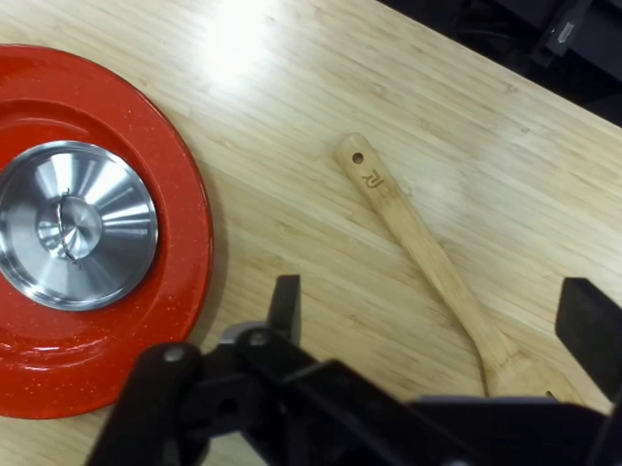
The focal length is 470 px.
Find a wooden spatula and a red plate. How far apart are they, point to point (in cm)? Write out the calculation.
Wooden spatula: pixel (518, 374), depth ≈ 34.6 cm
Red plate: pixel (32, 361), depth ≈ 33.9 cm
Difference in the image plane ≈ 35.0 cm
Depth difference = 34.6 - 33.9 = 0.7 cm
Straight-line distance = sqrt(difference in the image plane^2 + depth difference^2) = sqrt(35.0^2 + 0.7^2) = 35.0 cm
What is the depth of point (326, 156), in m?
0.343
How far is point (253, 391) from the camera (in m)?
0.113
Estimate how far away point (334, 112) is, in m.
0.339
